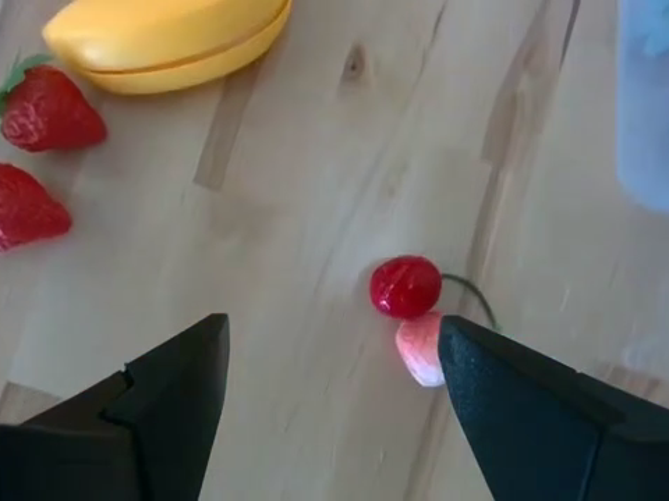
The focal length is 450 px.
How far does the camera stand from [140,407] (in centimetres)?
6.0

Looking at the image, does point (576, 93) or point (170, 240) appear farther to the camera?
point (576, 93)

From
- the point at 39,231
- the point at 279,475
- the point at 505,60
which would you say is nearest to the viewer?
the point at 39,231

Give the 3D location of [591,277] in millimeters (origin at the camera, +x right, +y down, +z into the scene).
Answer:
(106, 11, 197)

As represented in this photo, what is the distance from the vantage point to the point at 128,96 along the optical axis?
17.5cm

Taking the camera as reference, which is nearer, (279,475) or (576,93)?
(279,475)

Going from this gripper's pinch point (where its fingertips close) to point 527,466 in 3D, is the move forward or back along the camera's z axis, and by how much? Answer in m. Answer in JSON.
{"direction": "back", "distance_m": 0.034}

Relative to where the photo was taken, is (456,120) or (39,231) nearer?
(39,231)

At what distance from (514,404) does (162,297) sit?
0.137 metres

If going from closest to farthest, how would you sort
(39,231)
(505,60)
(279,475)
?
(39,231), (279,475), (505,60)

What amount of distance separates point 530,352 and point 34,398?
0.579 feet

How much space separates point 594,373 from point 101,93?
0.232m

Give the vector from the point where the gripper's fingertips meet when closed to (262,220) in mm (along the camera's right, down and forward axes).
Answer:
(-29, -32, 70)

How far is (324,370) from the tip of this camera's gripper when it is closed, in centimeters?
7.6

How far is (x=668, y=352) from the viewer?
7.84 inches

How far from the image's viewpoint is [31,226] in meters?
0.151

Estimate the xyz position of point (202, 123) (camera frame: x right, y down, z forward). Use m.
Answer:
(-0.053, -0.051, 0.178)

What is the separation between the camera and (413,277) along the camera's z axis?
16.8cm

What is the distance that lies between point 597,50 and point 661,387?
0.475 feet

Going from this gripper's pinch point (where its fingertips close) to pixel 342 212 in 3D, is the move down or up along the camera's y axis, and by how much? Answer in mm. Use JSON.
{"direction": "up", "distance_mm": 36}

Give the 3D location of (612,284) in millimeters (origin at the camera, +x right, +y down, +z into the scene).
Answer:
(115, 14, 198)

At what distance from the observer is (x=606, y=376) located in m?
0.195

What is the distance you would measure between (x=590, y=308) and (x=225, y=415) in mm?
156

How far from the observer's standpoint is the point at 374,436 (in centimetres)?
18.2

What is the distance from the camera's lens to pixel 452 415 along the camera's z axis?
18.6 cm

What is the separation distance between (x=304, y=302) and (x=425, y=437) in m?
0.073

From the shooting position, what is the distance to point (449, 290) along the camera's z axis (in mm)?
189
